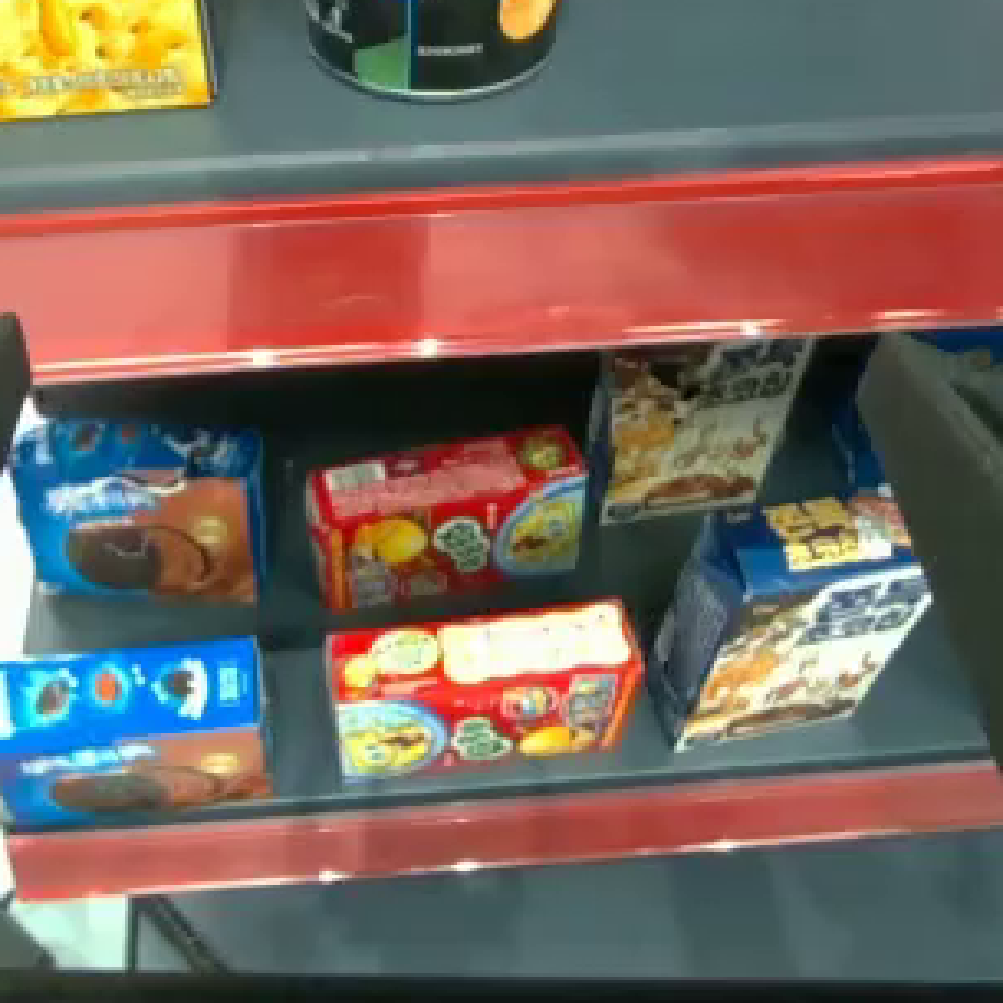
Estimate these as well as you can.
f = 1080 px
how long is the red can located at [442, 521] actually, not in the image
15.4 cm

